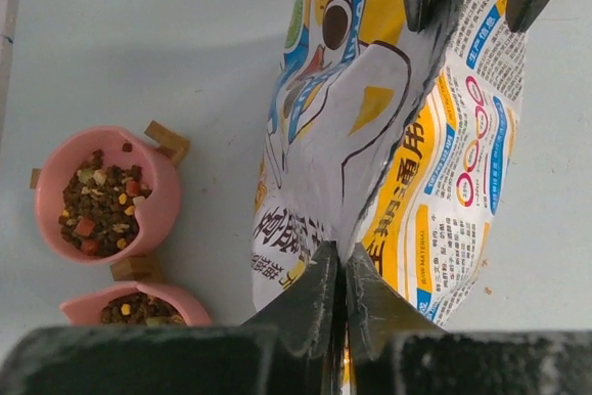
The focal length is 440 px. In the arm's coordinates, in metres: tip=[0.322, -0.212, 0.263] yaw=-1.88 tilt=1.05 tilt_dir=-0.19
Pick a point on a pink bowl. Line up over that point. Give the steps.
Pink bowl: at (155, 212)
Going straight down, the gripper lands at: (401, 264)
Error right in the picture ~ -0.212 m
Error up in the picture ~ 0.045 m
Picture right, in the arm's axes = (cos(yaw), sin(yaw)) = (cos(-1.88), sin(-1.88)) = (-0.304, -0.953)
Picture up, in the arm's axes = (-sin(yaw), cos(yaw)) = (0.953, -0.304)
Move = error right * picture right + error up * picture up = -0.212 * (-0.304, -0.953) + 0.045 * (0.953, -0.304) = (0.107, 0.188) m
Target = tip + move = (0.322, -0.212) + (0.107, 0.188) = (0.429, -0.024) m
Distance to move = sqrt(0.107**2 + 0.188**2) = 0.216 m
Lined up before the move (within 0.02 m)? 0.216 >= 0.02, so no
